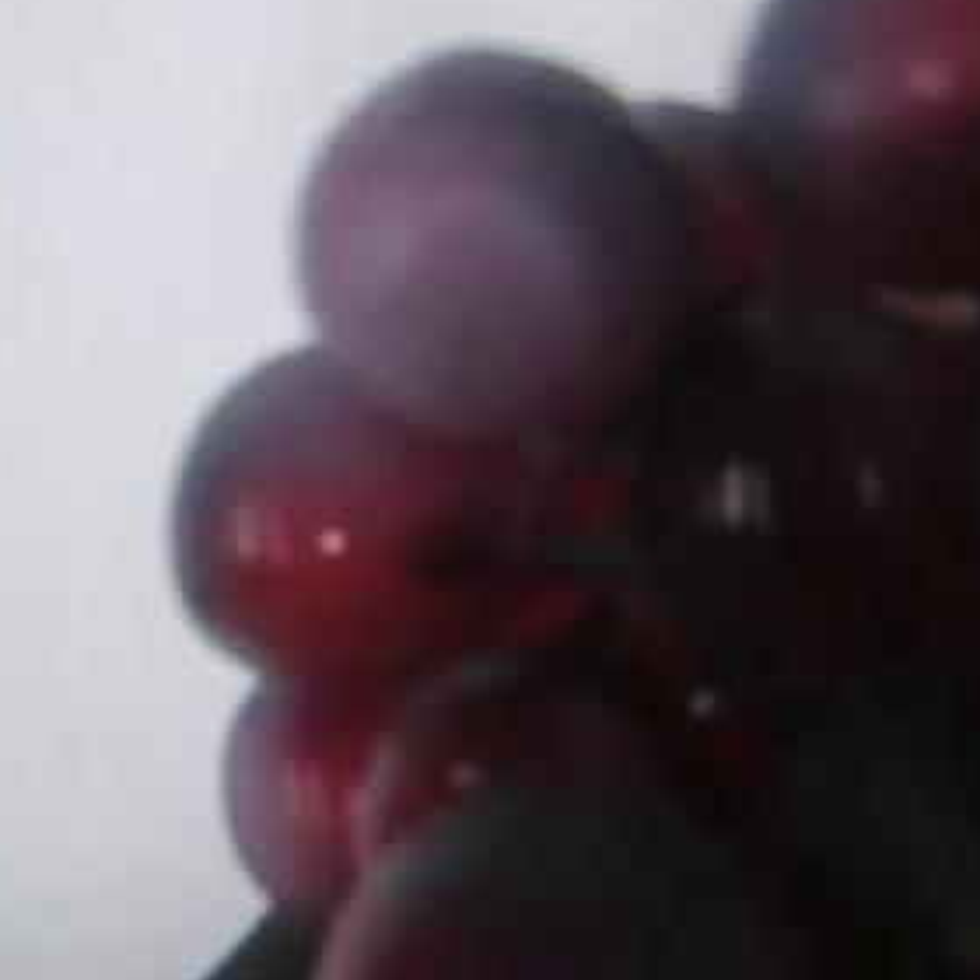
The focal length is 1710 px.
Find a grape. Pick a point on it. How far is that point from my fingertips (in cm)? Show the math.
Where the fingertips would meet: pixel (671, 979), depth ≈ 12.0 cm
Grape: pixel (502, 246), depth ≈ 8.2 cm
Forward = object depth - fingertip depth = 8.2 - 12.0 = -3.8 cm
Right of the fingertips ≈ -0.9 cm
Down from the fingertips ≈ -4.5 cm
Distance = √(forward² + right² + down²) = √((-3.8)² + (-0.9)² + (-4.5)²) = 6.0 cm
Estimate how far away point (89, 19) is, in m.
0.128
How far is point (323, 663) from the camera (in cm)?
9.7
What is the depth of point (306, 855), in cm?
10.3
